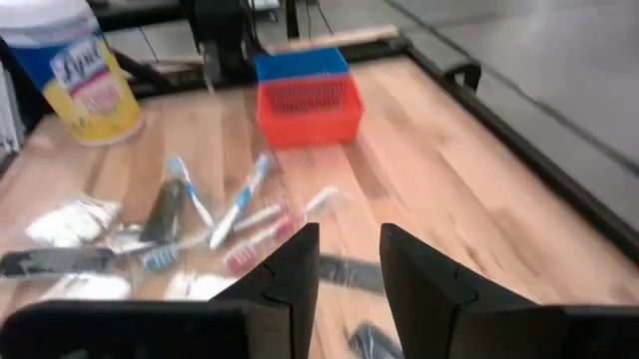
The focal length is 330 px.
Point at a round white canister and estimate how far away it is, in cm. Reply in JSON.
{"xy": [79, 73], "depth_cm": 44.5}
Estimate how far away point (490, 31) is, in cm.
305.4
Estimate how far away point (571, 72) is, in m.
2.45
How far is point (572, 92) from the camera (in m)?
2.26
